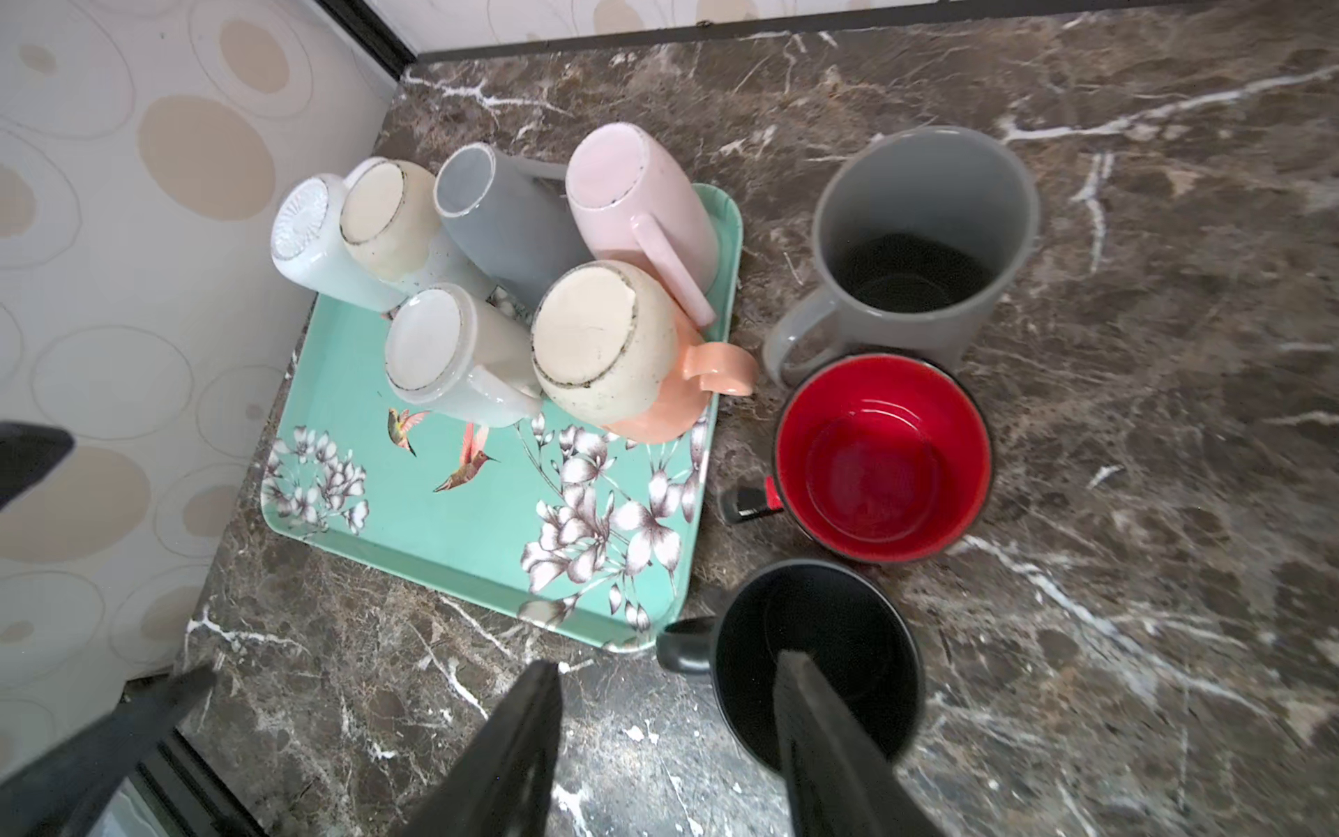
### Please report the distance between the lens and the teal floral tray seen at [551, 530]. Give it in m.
About 0.345 m from the camera.

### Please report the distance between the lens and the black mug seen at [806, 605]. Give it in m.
About 0.265 m from the camera.

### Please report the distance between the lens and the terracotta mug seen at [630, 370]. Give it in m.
About 0.242 m from the camera.

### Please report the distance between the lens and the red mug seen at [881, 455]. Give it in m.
About 0.274 m from the camera.

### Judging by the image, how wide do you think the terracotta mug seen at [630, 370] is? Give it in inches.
Somewhere near 3.1 in.

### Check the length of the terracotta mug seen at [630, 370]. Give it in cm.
Looks like 11.6 cm.

